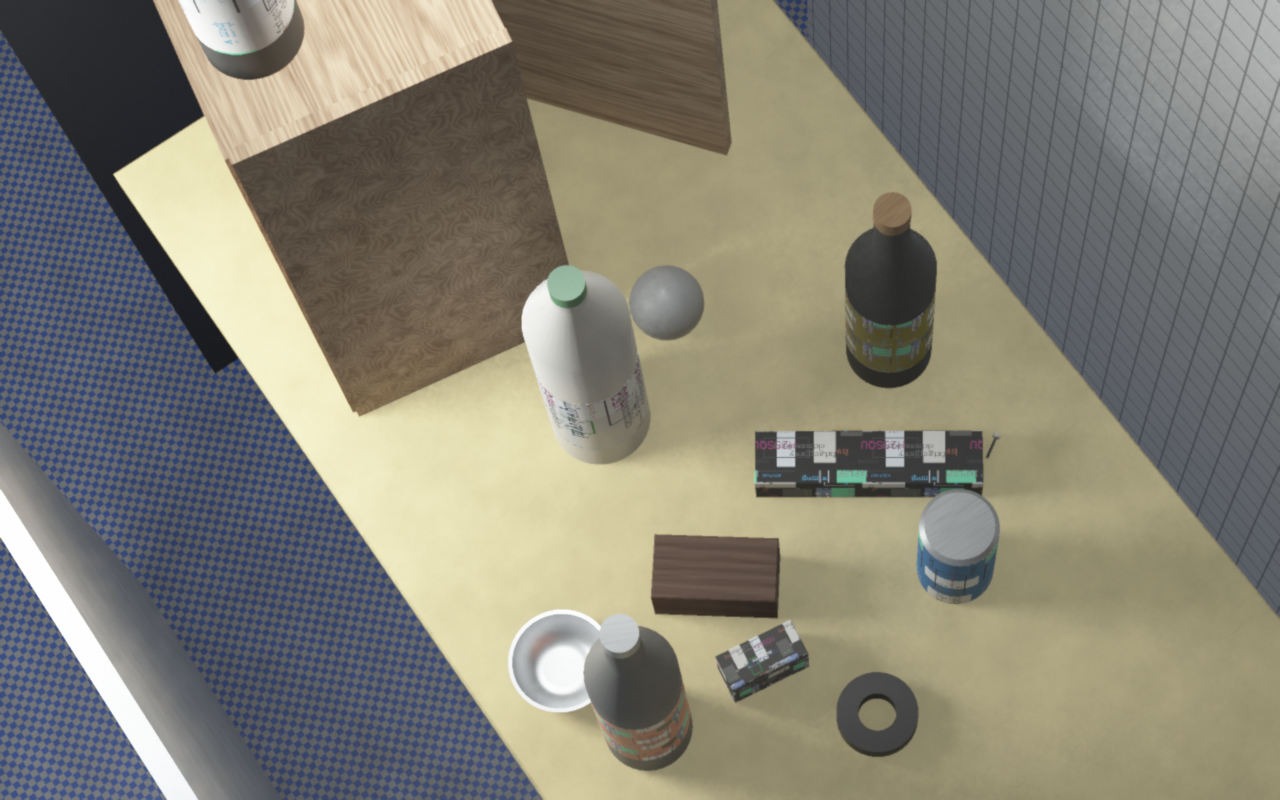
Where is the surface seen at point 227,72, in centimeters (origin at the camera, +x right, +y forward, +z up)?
(-29.7, 197.5, 23.6)

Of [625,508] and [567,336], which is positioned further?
[625,508]

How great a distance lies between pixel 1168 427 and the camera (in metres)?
2.948

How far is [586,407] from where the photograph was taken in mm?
2282

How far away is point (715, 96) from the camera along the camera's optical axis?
2401mm

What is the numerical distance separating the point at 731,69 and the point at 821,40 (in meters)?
0.712

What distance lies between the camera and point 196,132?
2.564m

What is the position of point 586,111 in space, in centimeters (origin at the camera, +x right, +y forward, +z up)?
(-4.9, 252.7, 26.5)

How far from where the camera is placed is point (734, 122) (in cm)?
252.5

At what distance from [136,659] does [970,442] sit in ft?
2.594

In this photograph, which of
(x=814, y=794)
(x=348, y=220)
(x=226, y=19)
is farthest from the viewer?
(x=814, y=794)

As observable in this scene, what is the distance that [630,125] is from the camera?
252.2 centimetres

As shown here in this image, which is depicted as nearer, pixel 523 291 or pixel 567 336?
pixel 567 336

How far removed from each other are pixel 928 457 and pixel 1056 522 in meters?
0.126

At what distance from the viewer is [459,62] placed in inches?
77.59

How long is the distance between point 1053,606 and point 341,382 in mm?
643

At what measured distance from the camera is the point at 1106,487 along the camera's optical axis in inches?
93.62
